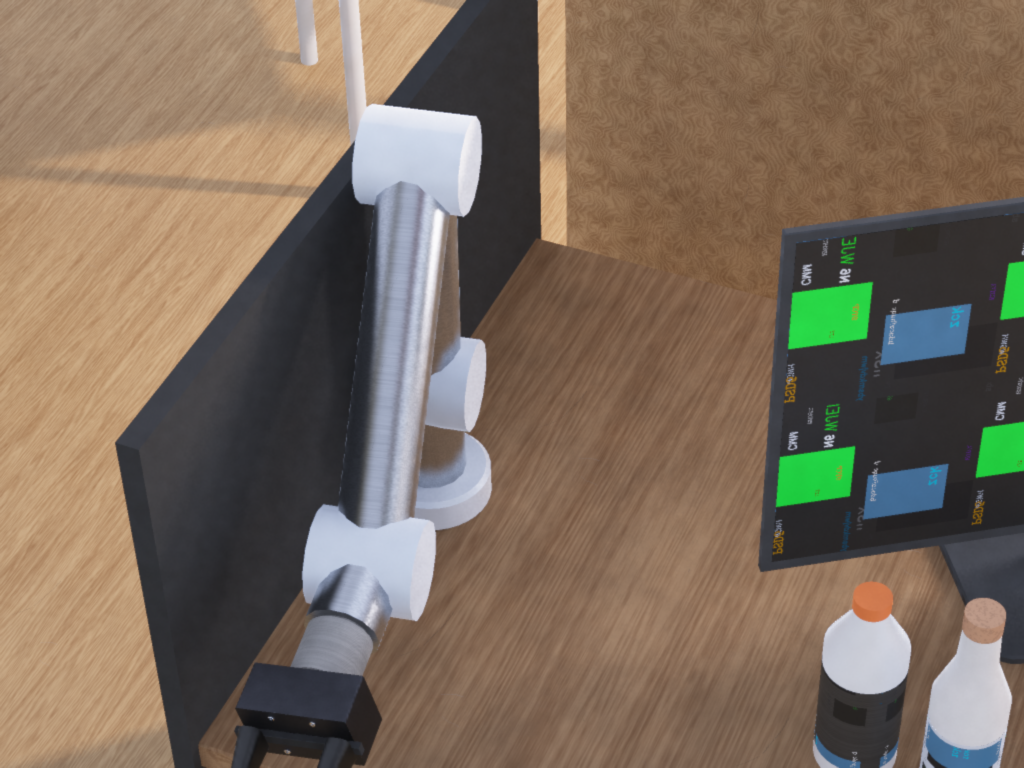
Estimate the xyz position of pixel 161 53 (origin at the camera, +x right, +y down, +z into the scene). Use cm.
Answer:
(-58.2, -54.9, 397.2)

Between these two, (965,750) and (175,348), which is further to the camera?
(175,348)

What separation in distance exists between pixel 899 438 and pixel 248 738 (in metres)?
0.568

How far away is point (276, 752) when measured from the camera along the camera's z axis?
1.823m

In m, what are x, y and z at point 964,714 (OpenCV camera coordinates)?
(0.337, 0.246, 1.784)

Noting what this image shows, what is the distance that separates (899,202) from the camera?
238.5 cm

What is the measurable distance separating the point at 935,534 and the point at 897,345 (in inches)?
8.95

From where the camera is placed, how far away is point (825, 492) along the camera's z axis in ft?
6.373

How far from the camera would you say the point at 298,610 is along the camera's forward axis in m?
2.072

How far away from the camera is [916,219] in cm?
176.3

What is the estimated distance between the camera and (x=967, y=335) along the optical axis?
72.92 inches

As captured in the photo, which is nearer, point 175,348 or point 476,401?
point 476,401

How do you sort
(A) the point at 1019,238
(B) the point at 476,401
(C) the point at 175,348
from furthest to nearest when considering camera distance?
(C) the point at 175,348 → (B) the point at 476,401 → (A) the point at 1019,238

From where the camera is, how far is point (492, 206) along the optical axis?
2.292 meters

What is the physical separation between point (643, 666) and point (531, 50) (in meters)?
0.622

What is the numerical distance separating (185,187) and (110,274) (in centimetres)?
22.6

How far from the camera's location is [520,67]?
2264 mm

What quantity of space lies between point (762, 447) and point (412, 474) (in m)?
0.446

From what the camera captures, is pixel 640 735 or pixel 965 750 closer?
pixel 965 750

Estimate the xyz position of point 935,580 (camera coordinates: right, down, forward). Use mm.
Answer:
(368, 171, 2082)

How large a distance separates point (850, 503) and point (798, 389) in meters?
0.146

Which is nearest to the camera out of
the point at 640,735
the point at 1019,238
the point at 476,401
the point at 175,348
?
the point at 1019,238

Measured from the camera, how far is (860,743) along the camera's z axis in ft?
6.192
